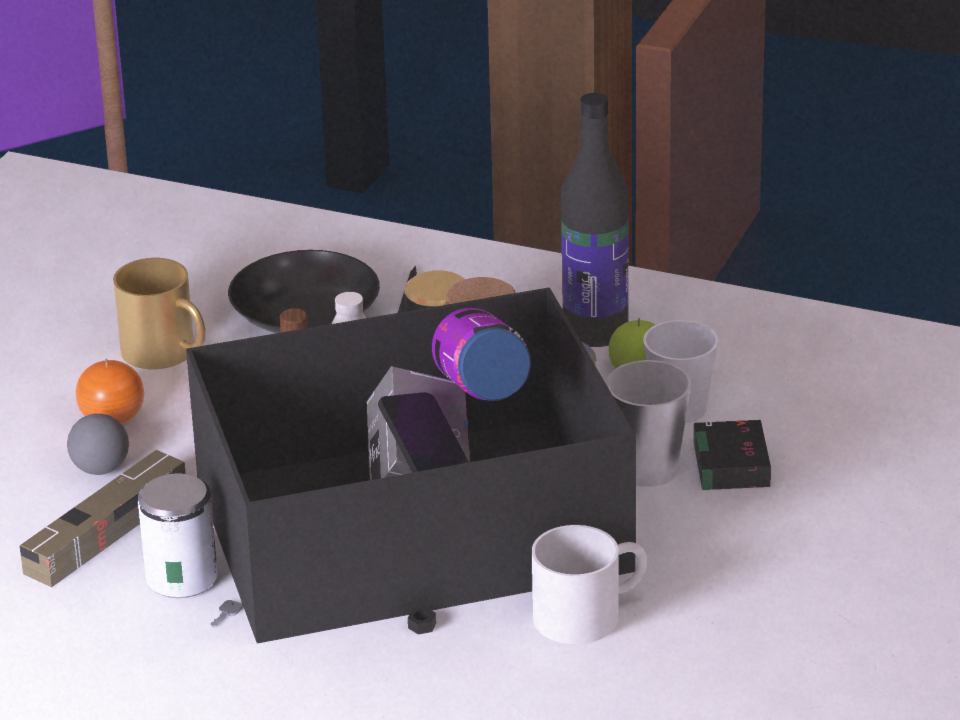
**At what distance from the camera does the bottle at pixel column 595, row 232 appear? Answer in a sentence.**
The bottle at pixel column 595, row 232 is at a depth of 3.57 meters.

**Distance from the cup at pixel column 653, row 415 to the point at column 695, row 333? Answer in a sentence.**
The actual distance between the point at column 695, row 333 and the cup at pixel column 653, row 415 is close to 0.20 meters.

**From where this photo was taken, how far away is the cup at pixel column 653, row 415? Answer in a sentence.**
The estimated depth of the cup at pixel column 653, row 415 from the camera is 3.35 meters.

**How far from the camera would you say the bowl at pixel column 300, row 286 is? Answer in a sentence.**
Looking through the camera, the bowl at pixel column 300, row 286 is about 3.76 meters away.

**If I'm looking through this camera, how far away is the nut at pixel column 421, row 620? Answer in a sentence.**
The photo places the nut at pixel column 421, row 620 at a depth of 3.20 meters.

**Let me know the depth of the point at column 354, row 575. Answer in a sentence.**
The point at column 354, row 575 appears at a camera distance of 3.19 meters.

